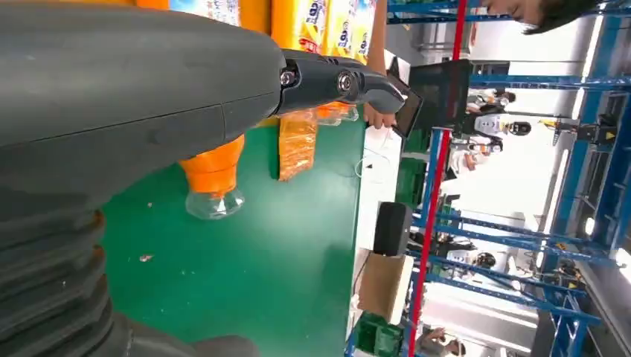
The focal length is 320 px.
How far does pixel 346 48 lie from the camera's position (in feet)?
1.78

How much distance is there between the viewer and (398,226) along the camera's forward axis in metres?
1.18
